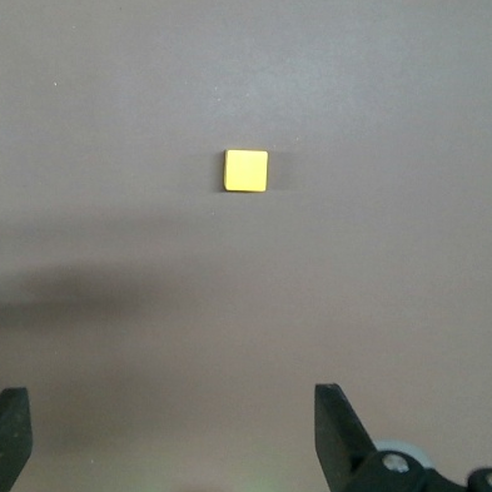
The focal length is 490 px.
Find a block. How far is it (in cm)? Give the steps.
Location: (244, 165)
Opposite edges: (224, 171), (267, 171)
Apparent span = 267 - 224 = 43 px
Real span ≈ 5.4 cm
Depth = focal length * real span / apparent span = 490 * 5.4 / 43 = 61.5 cm
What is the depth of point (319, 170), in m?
0.654
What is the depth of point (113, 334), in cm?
68.9
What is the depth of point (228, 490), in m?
0.726
